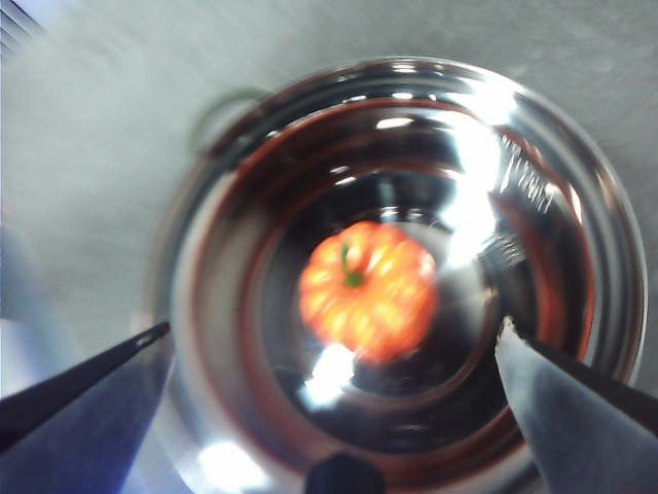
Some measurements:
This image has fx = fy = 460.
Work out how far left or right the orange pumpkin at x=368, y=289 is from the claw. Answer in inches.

right: 0.7 inches

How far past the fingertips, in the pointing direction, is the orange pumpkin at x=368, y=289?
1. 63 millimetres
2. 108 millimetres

2. 108 millimetres

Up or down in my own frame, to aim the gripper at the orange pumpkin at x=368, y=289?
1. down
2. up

1. down

